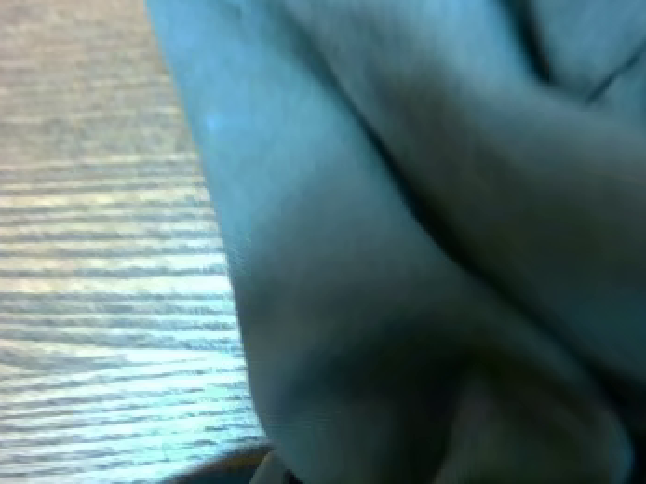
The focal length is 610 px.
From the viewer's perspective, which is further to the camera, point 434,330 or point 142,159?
point 142,159

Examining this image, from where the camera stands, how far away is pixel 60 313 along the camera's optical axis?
141mm

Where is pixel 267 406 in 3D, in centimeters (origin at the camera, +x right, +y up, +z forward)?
(-1.2, -3.6, 12.9)

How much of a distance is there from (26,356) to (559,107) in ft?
0.445

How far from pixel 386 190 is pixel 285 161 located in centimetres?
2.5

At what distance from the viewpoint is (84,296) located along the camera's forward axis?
5.58 inches

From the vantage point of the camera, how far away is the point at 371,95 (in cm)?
14.6

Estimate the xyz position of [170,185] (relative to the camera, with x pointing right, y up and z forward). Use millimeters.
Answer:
(-38, 14, 149)

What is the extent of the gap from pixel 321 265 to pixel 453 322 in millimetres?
32

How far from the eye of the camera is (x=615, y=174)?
5.15 inches

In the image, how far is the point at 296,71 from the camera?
151mm

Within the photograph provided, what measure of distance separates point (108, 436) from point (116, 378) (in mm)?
13

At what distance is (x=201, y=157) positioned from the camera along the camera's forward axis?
15.0cm

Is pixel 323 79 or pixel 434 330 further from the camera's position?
pixel 323 79

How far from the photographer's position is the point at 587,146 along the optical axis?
5.27 inches

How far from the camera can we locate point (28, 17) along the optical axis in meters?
0.160

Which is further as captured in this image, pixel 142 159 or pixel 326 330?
pixel 142 159

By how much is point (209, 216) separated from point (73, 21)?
6.7 centimetres

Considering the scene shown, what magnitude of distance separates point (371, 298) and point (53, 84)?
0.099 m

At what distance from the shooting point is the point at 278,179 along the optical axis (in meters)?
0.145

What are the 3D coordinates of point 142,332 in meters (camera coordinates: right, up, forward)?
(-0.042, -0.021, 0.140)
